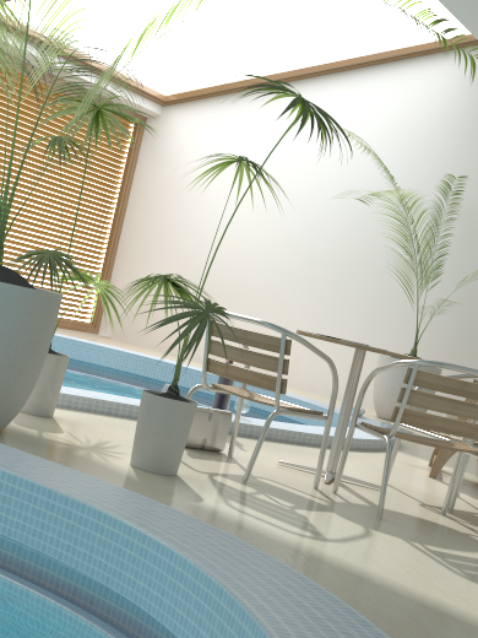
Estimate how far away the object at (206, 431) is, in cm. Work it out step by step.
Opposite edges: (212, 408), (205, 449)
True size ≈ 22.0 cm
Apparent size = √((212 - 205)² + (449 - 408)²) = 42 px
Focal length ≈ 1090 px
Depth = focal length × true size / apparent size = 1090 × 22.0 / 42 = 571.0 cm
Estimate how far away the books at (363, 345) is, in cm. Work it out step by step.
Opposite edges: (335, 340), (386, 351)
True size ≈ 27.1 cm
Apparent size = √((386 - 335)² + (351 - 340)²) = 52 px
Depth = focal length × true size / apparent size = 1090 × 27.1 / 52 = 568.1 cm
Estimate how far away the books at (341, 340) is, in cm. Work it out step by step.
Opposite edges: (312, 335), (368, 347)
True size ≈ 29.9 cm
Apparent size = √((368 - 312)² + (347 - 335)²) = 57 px
Depth = focal length × true size / apparent size = 1090 × 29.9 / 57 = 571.8 cm
